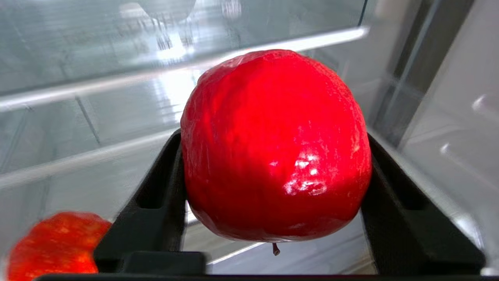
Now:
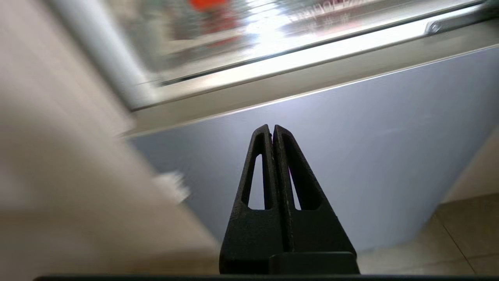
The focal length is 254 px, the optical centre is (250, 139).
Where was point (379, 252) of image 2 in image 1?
out of view
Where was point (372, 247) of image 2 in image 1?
out of view
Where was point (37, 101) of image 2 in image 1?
out of view
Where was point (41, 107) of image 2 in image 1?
out of view
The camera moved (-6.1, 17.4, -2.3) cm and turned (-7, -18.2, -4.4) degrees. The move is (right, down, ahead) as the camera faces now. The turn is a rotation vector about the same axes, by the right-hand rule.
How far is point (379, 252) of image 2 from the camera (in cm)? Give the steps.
Match in image 1: out of view, so can't triangulate
Estimated depth ≈ 91.5 cm
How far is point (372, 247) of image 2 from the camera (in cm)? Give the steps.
Match in image 1: out of view, so can't triangulate
Estimated depth ≈ 85.8 cm
